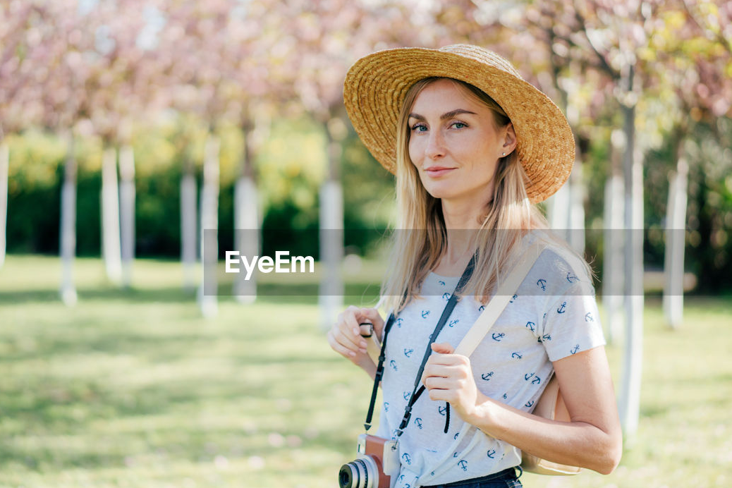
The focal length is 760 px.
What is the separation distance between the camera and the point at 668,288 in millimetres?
11767

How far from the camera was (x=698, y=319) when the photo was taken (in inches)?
480

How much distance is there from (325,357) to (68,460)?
13.9 ft

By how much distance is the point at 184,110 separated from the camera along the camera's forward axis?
14498 millimetres

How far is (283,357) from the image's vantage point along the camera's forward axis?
29.6 feet

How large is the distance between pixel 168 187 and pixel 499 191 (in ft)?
73.5

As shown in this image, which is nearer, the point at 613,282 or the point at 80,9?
the point at 613,282

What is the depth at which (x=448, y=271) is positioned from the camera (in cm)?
184

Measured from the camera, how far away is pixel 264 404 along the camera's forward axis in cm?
694

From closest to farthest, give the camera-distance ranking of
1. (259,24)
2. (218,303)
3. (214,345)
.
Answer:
(214,345) < (259,24) < (218,303)

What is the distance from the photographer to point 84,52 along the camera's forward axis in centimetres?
1276

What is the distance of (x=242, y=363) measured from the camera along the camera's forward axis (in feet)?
28.5

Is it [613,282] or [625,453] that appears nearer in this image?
[625,453]

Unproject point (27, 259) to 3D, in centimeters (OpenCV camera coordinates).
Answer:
(-972, 45, 2156)

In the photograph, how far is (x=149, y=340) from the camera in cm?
980

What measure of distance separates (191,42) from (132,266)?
10744 millimetres

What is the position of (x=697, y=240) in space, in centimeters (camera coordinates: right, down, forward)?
(704, -8, 1644)

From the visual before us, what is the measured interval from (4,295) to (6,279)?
2.99 m

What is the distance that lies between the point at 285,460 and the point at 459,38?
4627 millimetres

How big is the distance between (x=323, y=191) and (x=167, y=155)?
12744 millimetres

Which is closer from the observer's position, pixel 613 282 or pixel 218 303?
pixel 613 282

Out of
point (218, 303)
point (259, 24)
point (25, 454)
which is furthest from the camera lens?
point (218, 303)

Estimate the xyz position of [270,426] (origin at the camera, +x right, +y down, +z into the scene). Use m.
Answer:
(-0.80, 1.52, 6.29)
